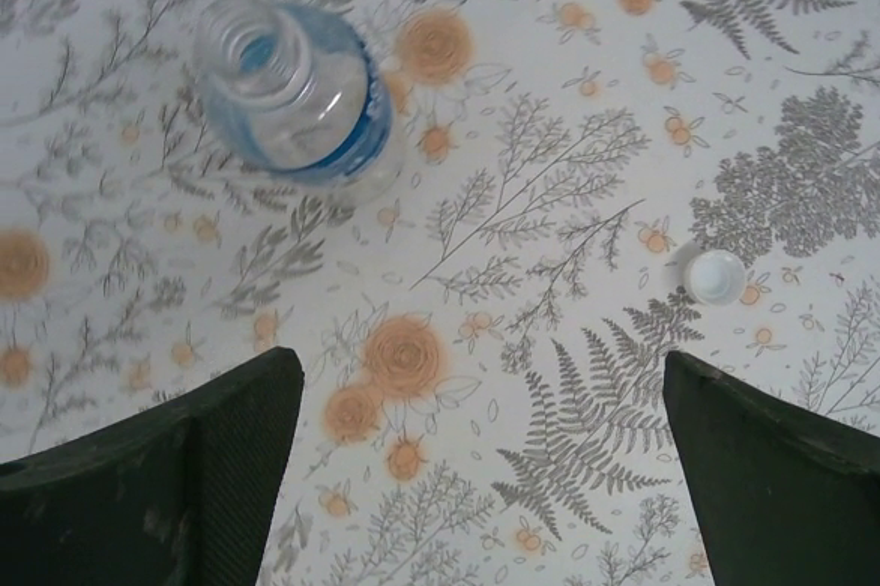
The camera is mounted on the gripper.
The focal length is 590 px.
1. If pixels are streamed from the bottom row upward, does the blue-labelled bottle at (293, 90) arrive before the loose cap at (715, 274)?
No
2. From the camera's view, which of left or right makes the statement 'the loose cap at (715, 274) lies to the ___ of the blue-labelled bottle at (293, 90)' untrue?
Left
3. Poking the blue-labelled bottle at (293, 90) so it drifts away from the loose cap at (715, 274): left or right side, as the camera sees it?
Right
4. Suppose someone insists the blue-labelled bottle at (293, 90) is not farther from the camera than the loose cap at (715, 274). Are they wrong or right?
Right
